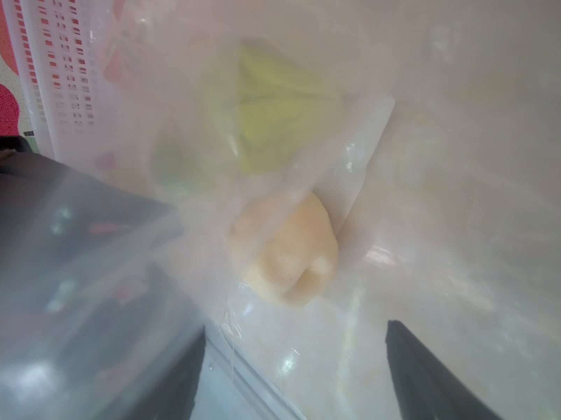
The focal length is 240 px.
The camera sees point (464, 268) at a depth of 118 mm.
The photo places point (451, 341) at a depth of 129 mm.
The straight-line distance between point (358, 334) and point (464, 268) is 86 mm.
Checking point (491, 85) against point (341, 340), the farther from the camera turns out to be point (341, 340).
The depth of point (409, 126) is 119 mm.
From the lens, point (358, 334) is about 171 mm away.
The photo places point (320, 21) at a depth of 136 mm.
Point (341, 340) and point (491, 85) sit about 175 mm from each other.
